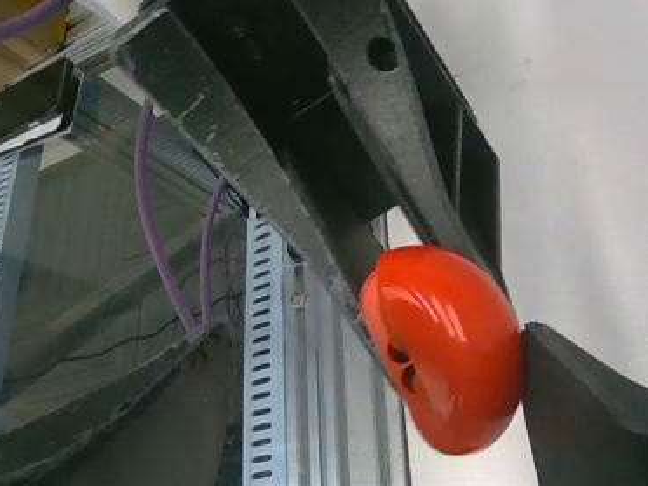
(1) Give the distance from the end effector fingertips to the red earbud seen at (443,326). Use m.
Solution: The red earbud seen at (443,326) is 0.016 m away.
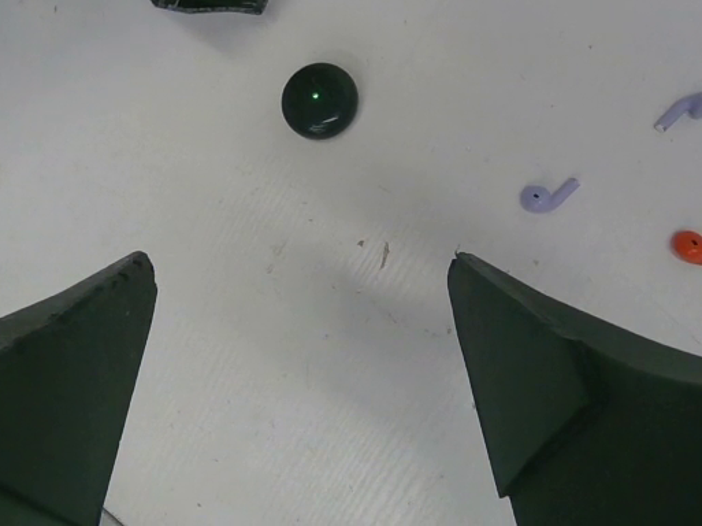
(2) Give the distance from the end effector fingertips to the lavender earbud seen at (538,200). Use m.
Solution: The lavender earbud seen at (538,200) is 0.201 m away.
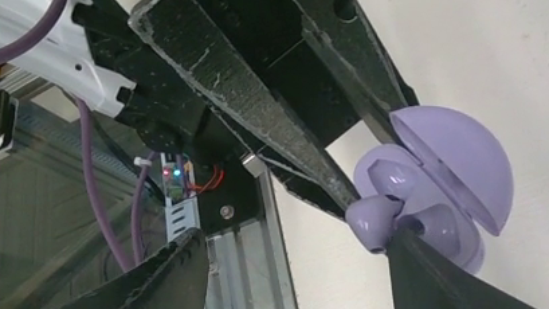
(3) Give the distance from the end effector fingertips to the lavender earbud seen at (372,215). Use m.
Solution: The lavender earbud seen at (372,215) is 0.022 m away.
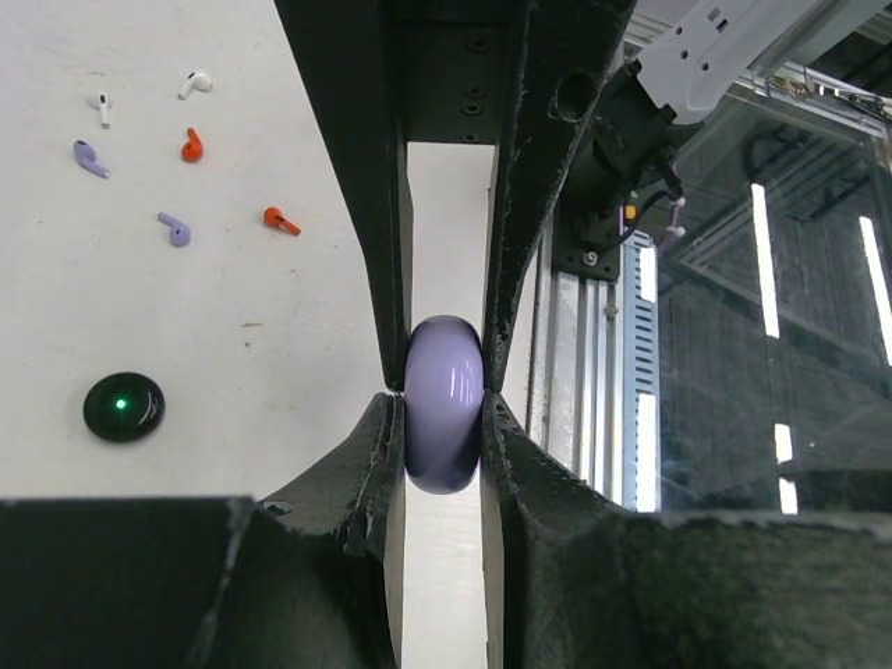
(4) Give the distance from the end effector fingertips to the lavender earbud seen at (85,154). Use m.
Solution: The lavender earbud seen at (85,154) is 0.432 m away.
